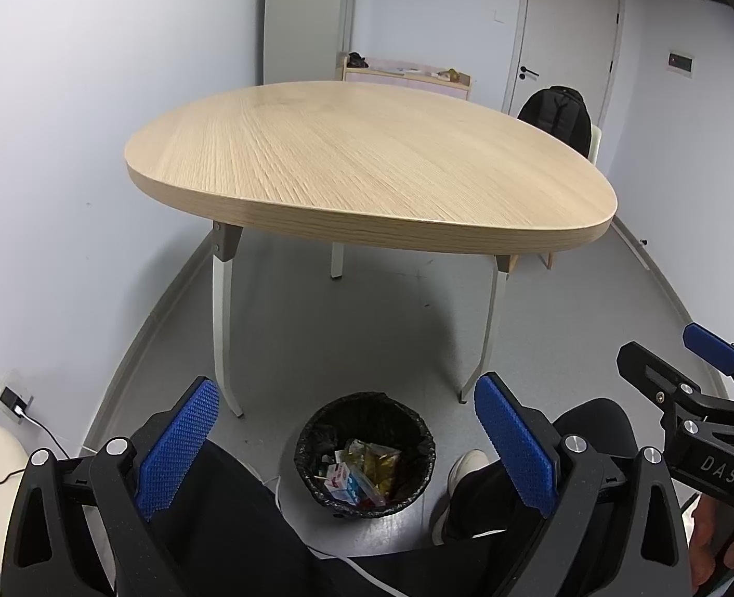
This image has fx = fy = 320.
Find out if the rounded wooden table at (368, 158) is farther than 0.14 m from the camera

Yes

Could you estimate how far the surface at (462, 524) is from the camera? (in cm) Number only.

51.7

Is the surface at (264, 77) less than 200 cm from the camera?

Yes

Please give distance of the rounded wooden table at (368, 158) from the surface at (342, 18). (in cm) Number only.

157.2

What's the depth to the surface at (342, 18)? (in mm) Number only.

1155

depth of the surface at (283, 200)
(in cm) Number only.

19.5

